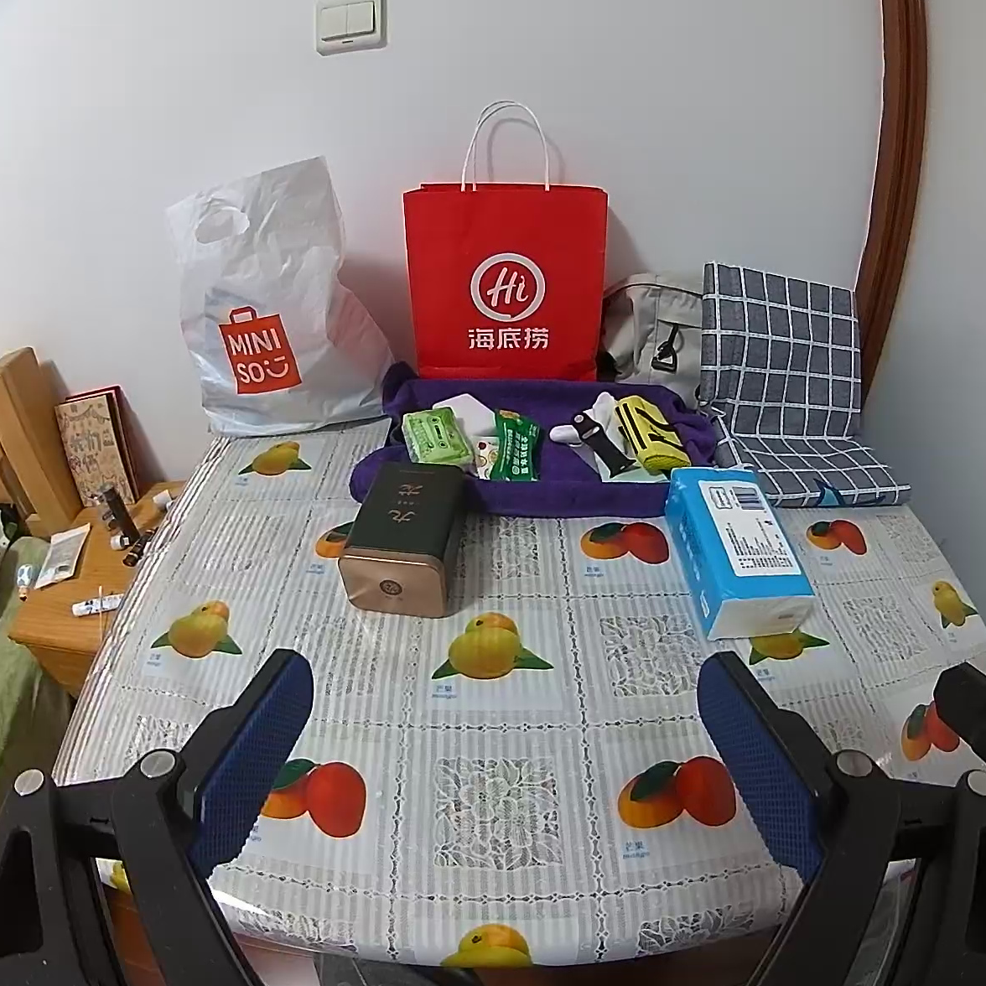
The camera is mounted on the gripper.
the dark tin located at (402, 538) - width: 8.3 cm.
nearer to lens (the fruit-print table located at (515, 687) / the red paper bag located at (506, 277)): The fruit-print table.
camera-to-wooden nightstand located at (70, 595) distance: 59.3 cm.
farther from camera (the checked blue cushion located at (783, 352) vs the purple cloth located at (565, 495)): The checked blue cushion.
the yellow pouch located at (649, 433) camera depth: 51.3 cm.
